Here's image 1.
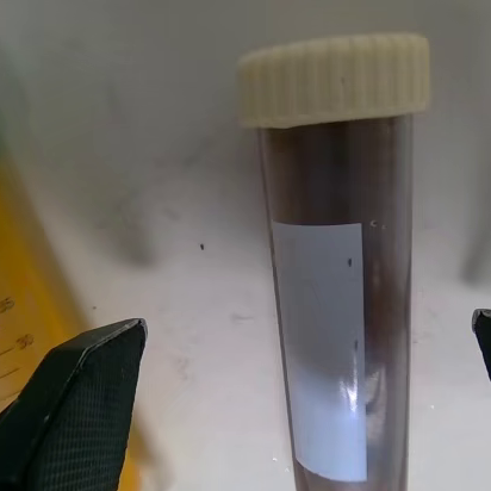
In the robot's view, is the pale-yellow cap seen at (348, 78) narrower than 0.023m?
yes
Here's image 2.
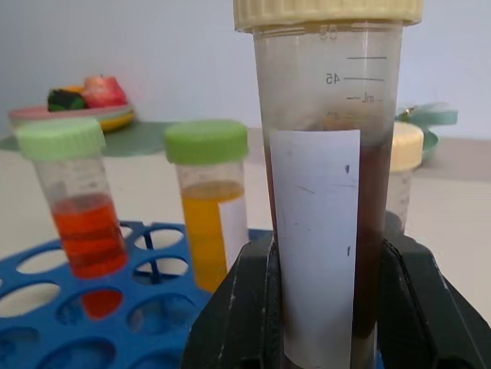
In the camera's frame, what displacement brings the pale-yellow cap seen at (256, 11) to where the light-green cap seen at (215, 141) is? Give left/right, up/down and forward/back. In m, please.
0.025 to the left, 0.002 down and 0.098 forward
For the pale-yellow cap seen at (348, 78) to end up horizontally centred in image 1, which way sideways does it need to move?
left
